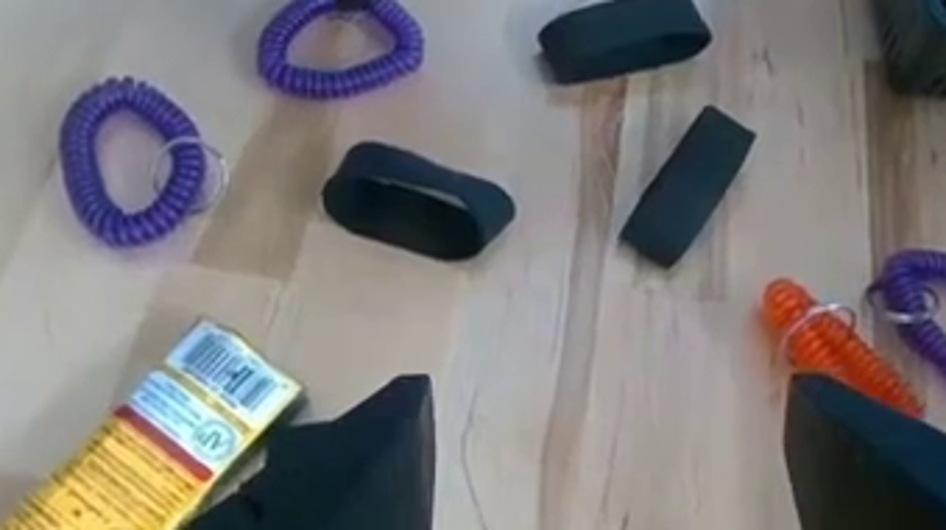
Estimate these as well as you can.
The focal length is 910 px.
Question: Does the yellow box at x=124, y=492 come before or after the image centre in a left-to-right scan?
Answer: before

Question: Reading the picture downward from its upper edge, which comes last, the purple coil at x=124, y=227 or the orange coil at x=824, y=350?
Answer: the orange coil

Question: If this photo were rotated a quarter turn clockwise, which part would the purple coil at x=124, y=227 end up in, bottom or top?
Answer: top

Question: Which half of the photo would you search to find the part of the yellow box at x=124, y=492, right or left?
Answer: left

